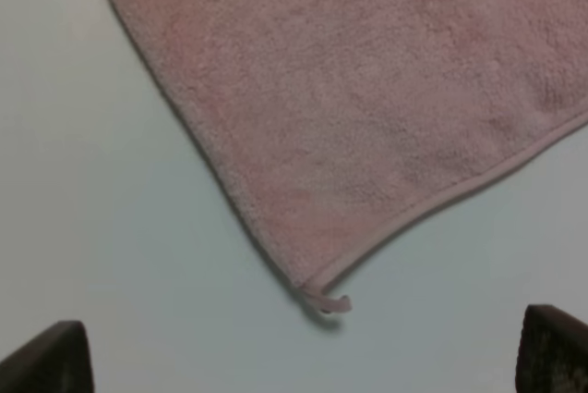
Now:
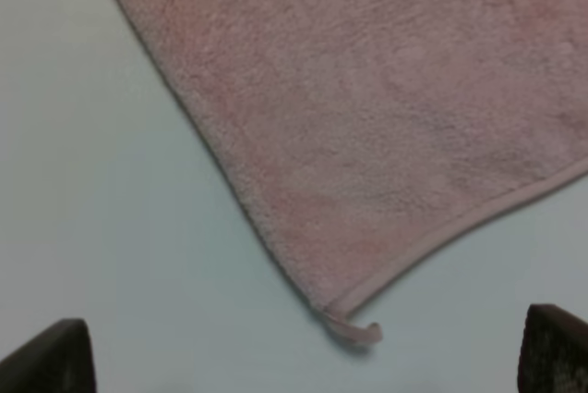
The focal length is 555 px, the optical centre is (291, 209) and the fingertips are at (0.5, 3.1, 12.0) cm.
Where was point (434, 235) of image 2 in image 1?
[392, 221]
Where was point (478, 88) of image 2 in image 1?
[424, 98]
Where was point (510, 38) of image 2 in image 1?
[449, 57]
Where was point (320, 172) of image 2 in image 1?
[297, 169]
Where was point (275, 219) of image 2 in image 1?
[259, 209]
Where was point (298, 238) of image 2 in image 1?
[279, 225]
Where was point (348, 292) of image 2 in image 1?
[322, 270]
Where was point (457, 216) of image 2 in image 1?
[410, 206]
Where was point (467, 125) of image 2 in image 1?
[416, 129]
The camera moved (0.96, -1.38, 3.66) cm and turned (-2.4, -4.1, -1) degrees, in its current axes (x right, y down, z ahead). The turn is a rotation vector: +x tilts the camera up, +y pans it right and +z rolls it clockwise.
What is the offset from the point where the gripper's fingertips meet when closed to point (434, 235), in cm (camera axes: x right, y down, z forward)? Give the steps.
Same point in image 1: (392, 221)
Lens distortion: small
Without the rotation = (392, 221) rotated by (2.4, 4.1, 1) degrees = (434, 200)
Shift in y = 200 - 235 = -35 px
Pixels from centre = 200 - 209 = -9 px
Depth = (focal length · move down - pixels from centre · move ahead) / shift = (555 · (-1.38) - (-9) · 3.66) / (-35) = (-765.9 - (-32.94)) / (-35) = -732.96 / (-35) = 20.9 cm
Right of the camera = (x - centre x) · depth / focal length = (434 - 291) · 20.9 / 555 = 5.4 cm
Down from the camera = (y - centre y) · depth / focal length = (235 - 209) · 20.9 / 555 = 1.0 cm
Offset = (right, down, depth) - fingertips = (5.4, 1.0, 20.9) - (0.5, 3.1, 12.0) = (4.9, -2.1, 8.9) cm
Between the fingers? no
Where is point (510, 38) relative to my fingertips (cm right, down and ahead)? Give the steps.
Same point in image 1: (449, 57)
Lens distortion: small, but there's too little parallax to triangulate reliably
Depth ≈ 20.6 cm
Right of the camera = (x - centre x) · depth / focal length = (510 - 291) · 20.6 / 555 = 8.1 cm
Down from the camera = (y - centre y) · depth / focal length = (38 - 209) · 20.6 / 555 = -6.3 cm
Offset = (right, down, depth) - fingertips = (8.1, -6.3, 20.6) - (0.5, 3.1, 12.0) = (7.6, -9.4, 8.6) cm
Between the fingers? no
